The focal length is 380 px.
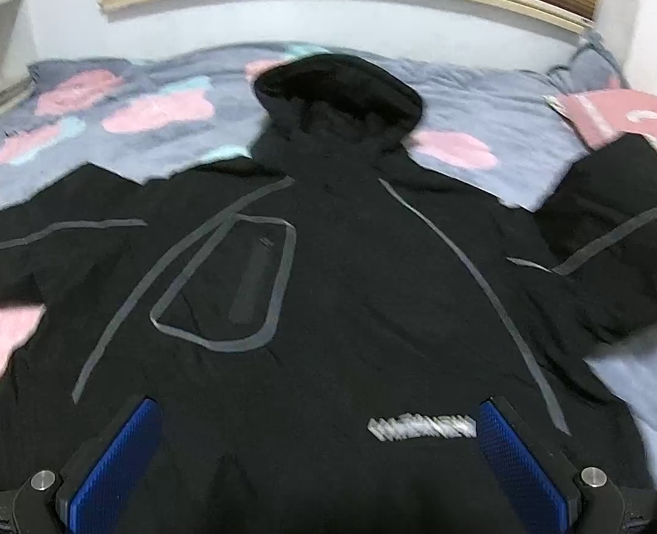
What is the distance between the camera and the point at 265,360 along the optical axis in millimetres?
270

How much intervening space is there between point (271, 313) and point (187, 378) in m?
0.087

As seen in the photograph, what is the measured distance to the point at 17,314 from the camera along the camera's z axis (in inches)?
11.38

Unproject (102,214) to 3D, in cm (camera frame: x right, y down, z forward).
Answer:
(-25.9, -6.4, 37.5)

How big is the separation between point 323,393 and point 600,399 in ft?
0.738

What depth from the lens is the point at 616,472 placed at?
0.612 ft

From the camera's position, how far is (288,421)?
0.235 metres

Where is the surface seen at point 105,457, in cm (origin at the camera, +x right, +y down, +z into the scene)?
(-5.3, 4.5, 6.9)

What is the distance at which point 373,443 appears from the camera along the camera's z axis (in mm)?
223

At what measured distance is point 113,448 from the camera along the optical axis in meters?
0.074

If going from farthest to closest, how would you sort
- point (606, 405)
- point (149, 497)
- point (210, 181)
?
point (210, 181) → point (606, 405) → point (149, 497)

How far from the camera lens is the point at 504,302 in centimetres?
31.8

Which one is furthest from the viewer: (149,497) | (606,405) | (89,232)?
(89,232)

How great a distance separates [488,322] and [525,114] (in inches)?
24.20

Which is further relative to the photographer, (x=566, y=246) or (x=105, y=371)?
(x=566, y=246)

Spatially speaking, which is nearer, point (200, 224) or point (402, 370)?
point (402, 370)

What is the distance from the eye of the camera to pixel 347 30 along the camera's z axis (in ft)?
2.732

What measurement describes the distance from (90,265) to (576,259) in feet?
1.545

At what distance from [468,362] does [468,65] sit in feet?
2.946

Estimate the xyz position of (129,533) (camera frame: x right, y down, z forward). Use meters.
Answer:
(-0.120, 0.159, 0.162)

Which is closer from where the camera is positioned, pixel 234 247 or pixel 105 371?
pixel 105 371

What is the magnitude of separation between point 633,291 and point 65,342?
48.9cm

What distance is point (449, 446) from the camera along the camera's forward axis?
21.7cm
